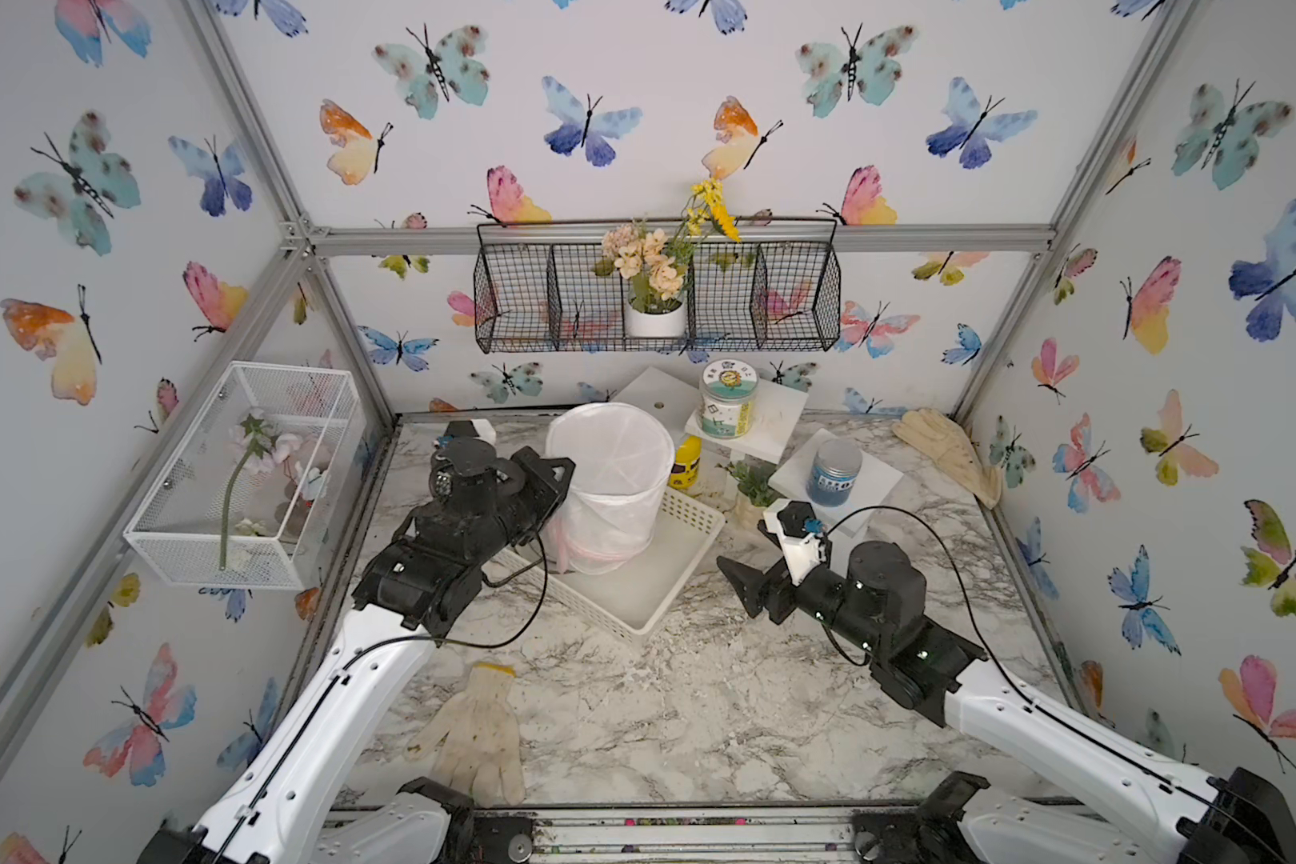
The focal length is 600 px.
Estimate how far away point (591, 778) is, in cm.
81.3
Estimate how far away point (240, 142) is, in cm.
82.3
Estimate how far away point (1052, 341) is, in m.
1.00
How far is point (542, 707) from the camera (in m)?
0.87
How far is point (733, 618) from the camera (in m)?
0.96
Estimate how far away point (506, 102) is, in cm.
83.5
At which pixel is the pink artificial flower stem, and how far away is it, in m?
(259, 445), 0.762 m
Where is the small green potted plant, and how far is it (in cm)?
(753, 478), 100.7 cm
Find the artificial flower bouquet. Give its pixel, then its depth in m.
(654, 266), 0.824 m
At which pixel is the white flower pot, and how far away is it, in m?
(672, 323), 0.929 m
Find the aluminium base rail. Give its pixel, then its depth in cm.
(729, 850), 76.4 cm
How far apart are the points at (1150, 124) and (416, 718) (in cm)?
129.1
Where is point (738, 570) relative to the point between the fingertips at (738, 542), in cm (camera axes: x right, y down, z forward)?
-0.9, 2.5, -6.6
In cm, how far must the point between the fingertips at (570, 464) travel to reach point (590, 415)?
8.6
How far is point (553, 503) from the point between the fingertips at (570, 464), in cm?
10.4
